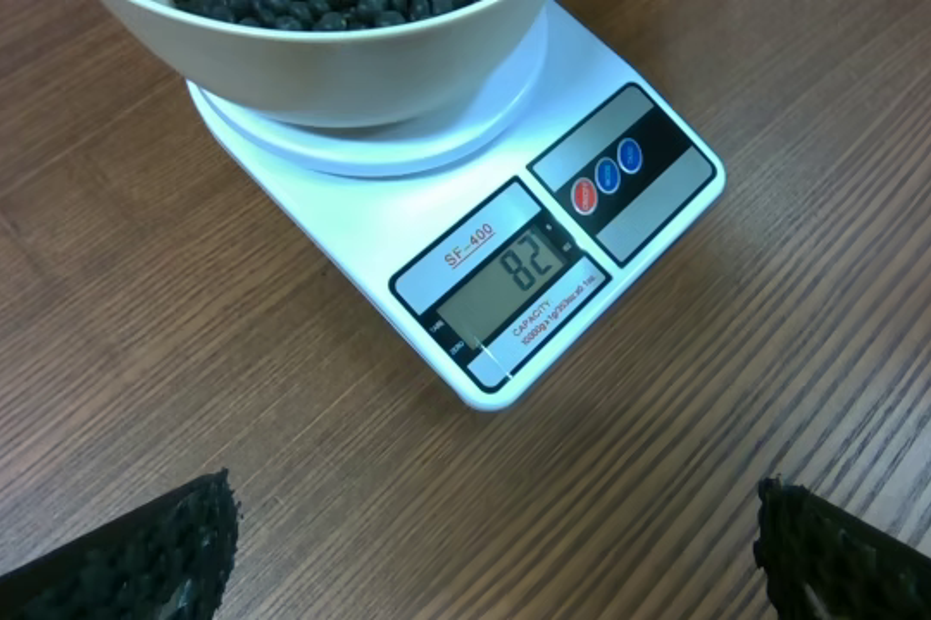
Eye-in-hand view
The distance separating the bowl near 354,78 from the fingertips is 4.6 inches.
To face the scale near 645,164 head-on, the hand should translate 2.3 inches to the right and 1.0 inches up.
